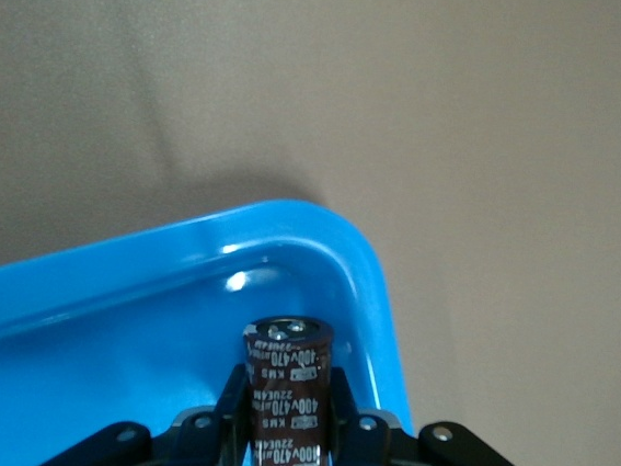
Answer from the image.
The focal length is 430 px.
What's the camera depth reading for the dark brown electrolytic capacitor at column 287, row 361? 12.5 cm
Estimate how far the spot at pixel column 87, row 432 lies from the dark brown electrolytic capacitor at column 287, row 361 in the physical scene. 7.8 cm
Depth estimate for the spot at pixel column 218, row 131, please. 15.0 cm
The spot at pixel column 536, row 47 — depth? 18.9 cm
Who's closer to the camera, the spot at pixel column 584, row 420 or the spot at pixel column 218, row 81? The spot at pixel column 218, row 81
